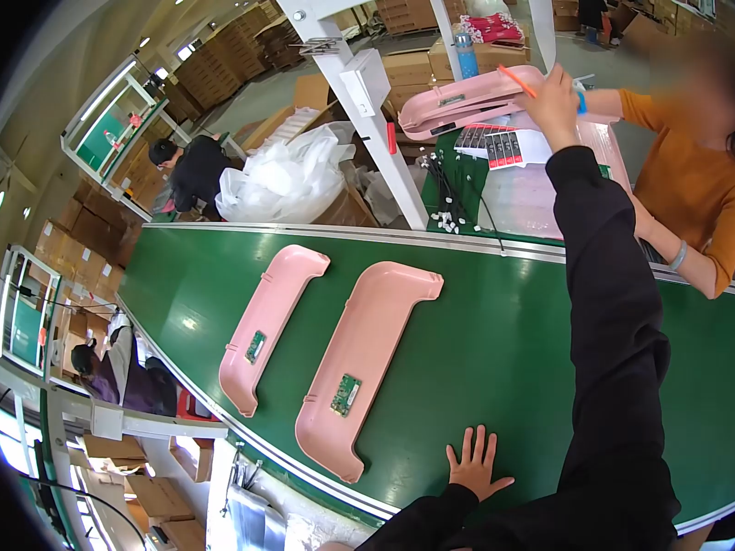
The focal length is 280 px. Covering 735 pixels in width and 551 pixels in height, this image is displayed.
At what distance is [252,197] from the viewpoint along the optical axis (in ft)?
4.217

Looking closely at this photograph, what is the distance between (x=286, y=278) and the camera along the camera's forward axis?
0.781m

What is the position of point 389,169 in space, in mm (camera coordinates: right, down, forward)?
(38, -203, 514)

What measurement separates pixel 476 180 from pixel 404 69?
1.338 m

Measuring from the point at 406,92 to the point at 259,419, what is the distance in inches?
80.28

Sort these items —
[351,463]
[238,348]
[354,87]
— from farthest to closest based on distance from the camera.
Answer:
[238,348] > [351,463] > [354,87]

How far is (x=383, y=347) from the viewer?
1.964 ft

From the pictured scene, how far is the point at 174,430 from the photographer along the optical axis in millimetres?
535

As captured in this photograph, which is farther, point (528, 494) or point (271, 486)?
point (271, 486)

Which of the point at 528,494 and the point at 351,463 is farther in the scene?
the point at 351,463

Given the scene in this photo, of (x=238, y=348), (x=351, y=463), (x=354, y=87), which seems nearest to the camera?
(x=354, y=87)

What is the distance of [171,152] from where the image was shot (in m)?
1.321

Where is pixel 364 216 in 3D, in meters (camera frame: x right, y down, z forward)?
(-0.021, -0.306, 1.449)

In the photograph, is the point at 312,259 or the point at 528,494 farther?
the point at 312,259

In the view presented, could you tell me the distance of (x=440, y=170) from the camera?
734mm

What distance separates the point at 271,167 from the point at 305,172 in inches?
6.77

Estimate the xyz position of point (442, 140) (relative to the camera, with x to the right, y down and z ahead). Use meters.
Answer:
(0.227, -0.425, 0.794)

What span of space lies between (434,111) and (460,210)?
401mm

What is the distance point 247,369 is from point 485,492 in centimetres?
66.3

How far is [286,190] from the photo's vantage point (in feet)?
4.246

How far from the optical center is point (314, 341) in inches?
26.52

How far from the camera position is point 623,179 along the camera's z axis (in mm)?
480

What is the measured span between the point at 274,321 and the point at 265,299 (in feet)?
0.248
